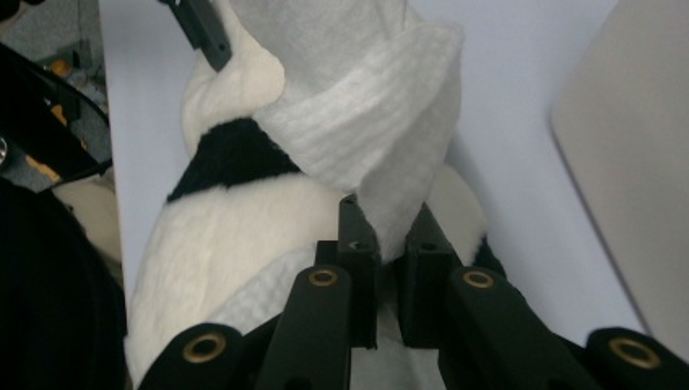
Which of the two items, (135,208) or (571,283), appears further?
(135,208)

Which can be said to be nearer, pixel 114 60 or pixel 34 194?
pixel 114 60

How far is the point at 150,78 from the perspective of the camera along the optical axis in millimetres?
296

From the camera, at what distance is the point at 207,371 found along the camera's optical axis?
0.165ft

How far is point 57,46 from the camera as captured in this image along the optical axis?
50.30 inches

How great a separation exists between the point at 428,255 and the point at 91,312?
1.117 feet

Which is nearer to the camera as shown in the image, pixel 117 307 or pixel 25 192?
pixel 117 307

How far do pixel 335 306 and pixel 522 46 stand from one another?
286 mm

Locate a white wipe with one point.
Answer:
[382,138]

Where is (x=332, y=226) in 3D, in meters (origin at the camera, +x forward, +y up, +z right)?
(0.106, -0.009, -0.003)

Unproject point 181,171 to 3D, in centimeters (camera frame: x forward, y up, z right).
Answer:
(26.2, 1.9, -12.1)

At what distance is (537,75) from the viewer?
262 millimetres

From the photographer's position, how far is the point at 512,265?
21.5 cm

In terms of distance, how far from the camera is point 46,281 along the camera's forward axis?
290mm

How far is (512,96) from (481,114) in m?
0.028

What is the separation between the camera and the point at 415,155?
3.62 inches

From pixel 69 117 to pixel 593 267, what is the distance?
1408 millimetres

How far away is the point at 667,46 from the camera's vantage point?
5.68 inches
